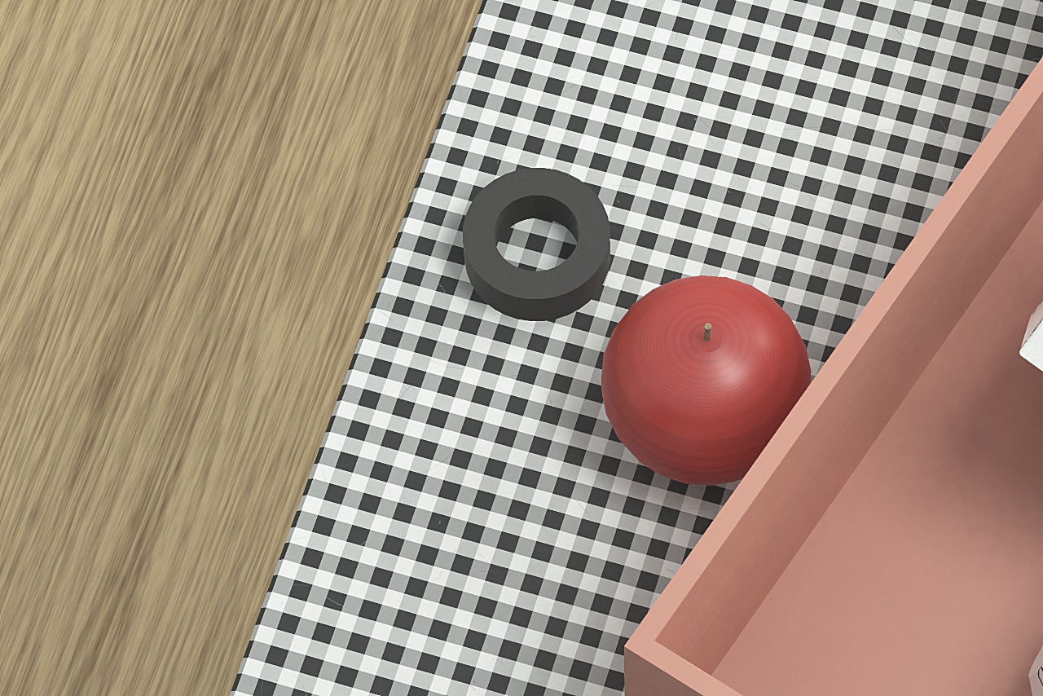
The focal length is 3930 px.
Distance of the point at (x=784, y=619) relative to the point at (x=924, y=671)? Give it in m. Just the number.
Answer: 0.05
How far away does the point at (x=254, y=2) sit from the point where this was shot? Give it in m. Just the number.
Answer: 2.24
How far back from the lens is the point at (x=1018, y=314)? Give it in m. Just the number.
Answer: 1.47
How far is the point at (x=639, y=462) located from the point at (x=254, y=2)? Give it in m. Just the number.
Answer: 0.85
